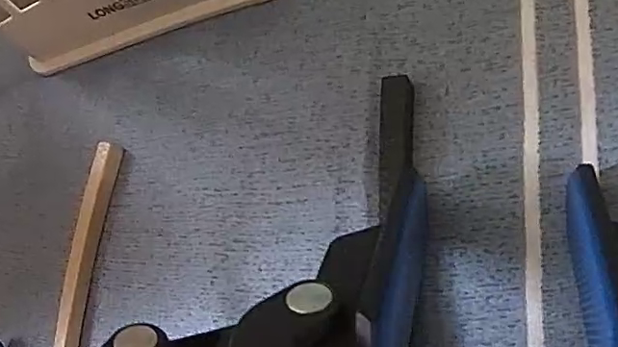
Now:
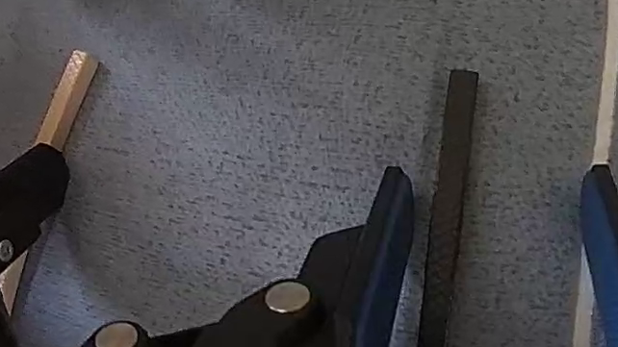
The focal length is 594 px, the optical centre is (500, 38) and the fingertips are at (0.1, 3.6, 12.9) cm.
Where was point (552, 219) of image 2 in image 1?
[490, 198]
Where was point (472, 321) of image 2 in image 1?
[427, 305]
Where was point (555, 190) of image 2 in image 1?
[491, 170]
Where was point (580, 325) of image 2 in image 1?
[532, 297]
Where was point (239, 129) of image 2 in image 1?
[214, 166]
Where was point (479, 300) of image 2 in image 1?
[432, 285]
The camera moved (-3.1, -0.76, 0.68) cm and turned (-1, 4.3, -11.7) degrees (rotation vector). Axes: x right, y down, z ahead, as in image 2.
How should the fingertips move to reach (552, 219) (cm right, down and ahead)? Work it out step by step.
Same point in image 1: (490, 198)
Lens distortion: small
Without the rotation = (490, 198) rotated by (1, -4.3, 11.7) degrees = (414, 178)
Parallax in x = 414 - 552 = -138 px
Pixels from centre = 414 - 500 = -86 px
Depth = (focal length · move right - pixels from centre · move ahead) / parallax = (594 · (-3.1) - (-86) · 0.68) / (-138) = (-1841.4 - (-58.48)) / (-138) = -1782.92 / (-138) = 12.9 cm
Right of the camera ≈ 1.2 cm
Down from the camera ≈ 4.1 cm
From the fingertips = (right, down, depth) - fingertips = (1.2, 4.1, 12.9) - (0.1, 3.6, 12.9) = (1.1, 0.5, 0.0) cm
Between the fingers? yes
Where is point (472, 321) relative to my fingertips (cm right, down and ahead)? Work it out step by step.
Same point in image 1: (427, 305)
Lens distortion: significant, but it mostly cancels in the depth
Without the rotation = (427, 305) rotated by (1, -4.3, 11.7) degrees = (330, 272)
Parallax in x = 330 - 472 = -142 px
Pixels from centre = 330 - 500 = -170 px
Depth = (focal length · move right - pixels from centre · move ahead) / parallax = (594 · (-3.1) - (-170) · 0.68) / (-142) = (-1841.4 - (-115.6)) / (-142) = -1725.8 / (-142) = 12.2 cm
Right of the camera ≈ -0.6 cm
Down from the camera ≈ 6.4 cm
From the fingertips = (right, down, depth) - fingertips = (-0.6, 6.4, 12.2) - (0.1, 3.6, 12.9) = (-0.7, 2.8, -0.7) cm
Between the fingers? no
